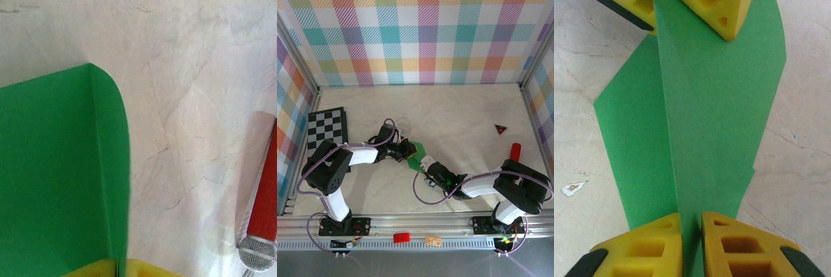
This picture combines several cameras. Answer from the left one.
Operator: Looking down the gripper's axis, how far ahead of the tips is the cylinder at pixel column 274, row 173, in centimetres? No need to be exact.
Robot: 32 centimetres.
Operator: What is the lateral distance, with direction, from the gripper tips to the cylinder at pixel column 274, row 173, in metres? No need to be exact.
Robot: 0.23 metres to the right.
